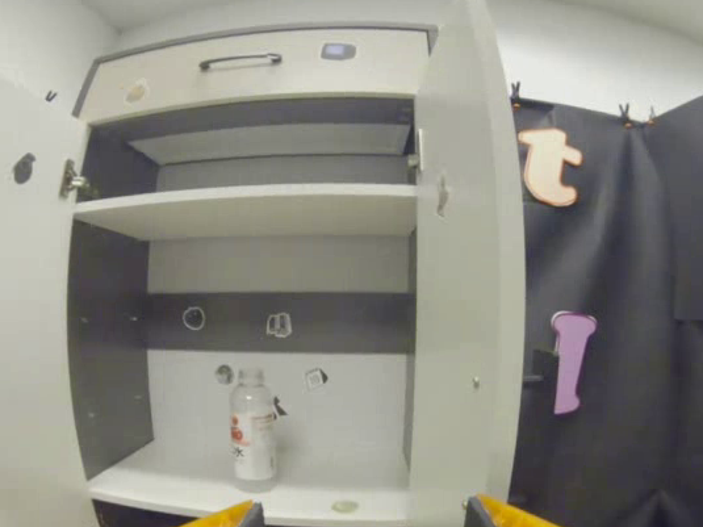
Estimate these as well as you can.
1. What distance separates the bottle located at x=252, y=426 from the camera?
54.1 centimeters
2. Estimate how far from the lens the spot at x=528, y=231 is.
104.5 centimeters
3. The spot at x=448, y=274 is how far from the camera?
35.0 centimeters
